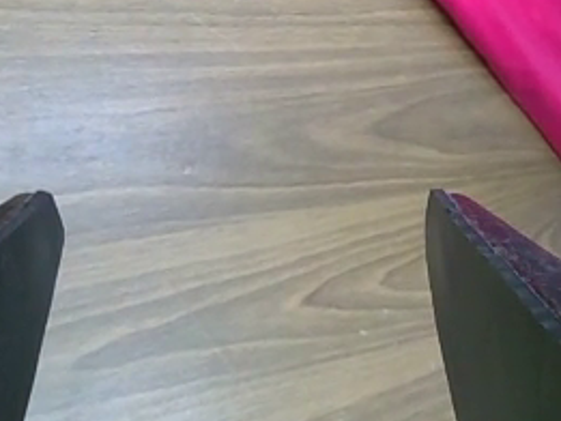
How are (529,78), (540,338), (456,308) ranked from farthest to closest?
(529,78) > (456,308) > (540,338)

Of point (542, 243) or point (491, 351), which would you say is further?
point (542, 243)

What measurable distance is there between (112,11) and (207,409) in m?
0.142

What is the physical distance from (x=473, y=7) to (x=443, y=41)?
23mm

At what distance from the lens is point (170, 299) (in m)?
0.295

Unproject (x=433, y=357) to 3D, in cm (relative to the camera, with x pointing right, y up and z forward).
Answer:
(6.7, -6.4, 38.2)

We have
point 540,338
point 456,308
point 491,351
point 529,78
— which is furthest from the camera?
point 529,78

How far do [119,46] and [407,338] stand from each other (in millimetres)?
178

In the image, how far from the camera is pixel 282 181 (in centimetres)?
33.1

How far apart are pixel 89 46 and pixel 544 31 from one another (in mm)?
274

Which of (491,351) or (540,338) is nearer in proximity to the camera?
(540,338)

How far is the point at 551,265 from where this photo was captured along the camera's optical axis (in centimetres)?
10.6

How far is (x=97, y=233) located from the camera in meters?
0.278

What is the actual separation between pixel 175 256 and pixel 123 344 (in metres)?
0.035

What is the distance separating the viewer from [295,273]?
333 mm

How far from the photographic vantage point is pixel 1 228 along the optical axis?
125mm

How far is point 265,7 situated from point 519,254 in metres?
0.240

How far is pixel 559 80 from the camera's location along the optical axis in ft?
1.480

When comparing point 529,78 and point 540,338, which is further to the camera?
point 529,78

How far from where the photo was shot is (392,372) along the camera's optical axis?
1.195 feet

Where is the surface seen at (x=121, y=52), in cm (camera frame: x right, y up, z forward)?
(-5.5, 5.5, 28.7)

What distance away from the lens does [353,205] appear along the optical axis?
1.167 ft

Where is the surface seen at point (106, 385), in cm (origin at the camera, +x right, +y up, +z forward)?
(-5.6, -5.6, 27.7)
